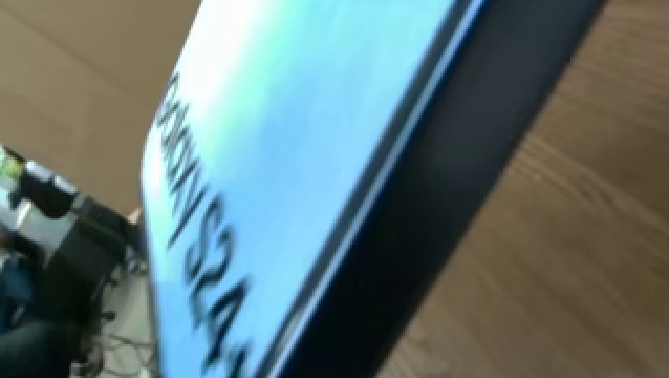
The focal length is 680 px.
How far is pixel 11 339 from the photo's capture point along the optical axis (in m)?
2.041

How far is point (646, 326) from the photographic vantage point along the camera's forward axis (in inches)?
15.42

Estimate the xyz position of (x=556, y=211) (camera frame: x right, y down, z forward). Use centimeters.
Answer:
(14.6, 1.5, 48.5)

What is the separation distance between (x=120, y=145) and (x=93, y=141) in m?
0.036

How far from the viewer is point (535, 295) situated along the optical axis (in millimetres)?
461

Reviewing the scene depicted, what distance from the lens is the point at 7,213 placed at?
3409mm

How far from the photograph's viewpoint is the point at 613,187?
46.1cm

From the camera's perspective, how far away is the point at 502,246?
0.506 m

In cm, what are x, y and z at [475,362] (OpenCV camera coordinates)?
(9.1, 11.5, 46.8)

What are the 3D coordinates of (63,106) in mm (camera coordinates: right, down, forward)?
(-344, -106, 828)

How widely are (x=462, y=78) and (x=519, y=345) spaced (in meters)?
0.432

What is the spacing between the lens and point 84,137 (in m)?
0.848

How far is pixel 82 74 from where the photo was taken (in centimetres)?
82.5

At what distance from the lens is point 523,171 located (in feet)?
1.748
